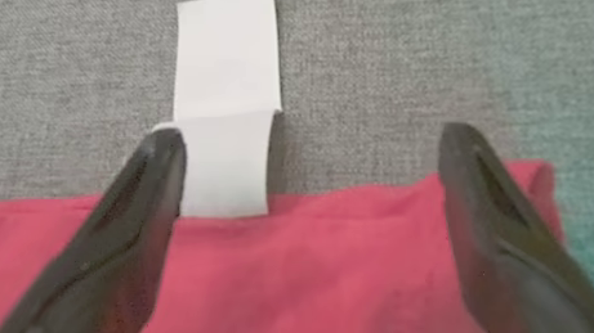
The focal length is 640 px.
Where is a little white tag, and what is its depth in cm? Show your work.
Pixel: (227, 97)
Endpoints: (174, 99), (281, 99)
Size in the image = 281 - 174 = 107 px
Actual size ≈ 2.5 cm
Depth = focal length * actual size / size in the image = 640 * 2.5 / 107 = 15.0 cm
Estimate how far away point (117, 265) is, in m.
0.079
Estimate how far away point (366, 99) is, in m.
0.135
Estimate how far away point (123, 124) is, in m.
0.148
